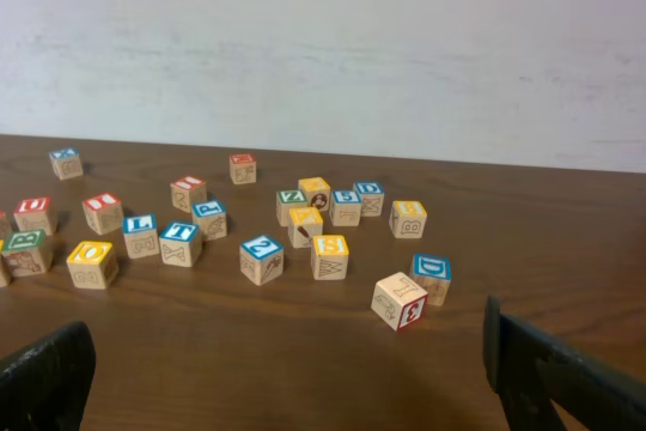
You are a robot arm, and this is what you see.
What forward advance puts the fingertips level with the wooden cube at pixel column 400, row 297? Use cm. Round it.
18

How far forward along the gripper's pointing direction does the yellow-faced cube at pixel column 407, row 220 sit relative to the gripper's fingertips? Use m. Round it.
0.30

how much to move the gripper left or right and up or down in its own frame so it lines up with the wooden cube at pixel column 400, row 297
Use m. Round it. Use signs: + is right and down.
[+0.09, +0.11]

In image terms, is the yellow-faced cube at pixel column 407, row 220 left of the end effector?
No.

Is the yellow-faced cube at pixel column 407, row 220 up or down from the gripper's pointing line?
down

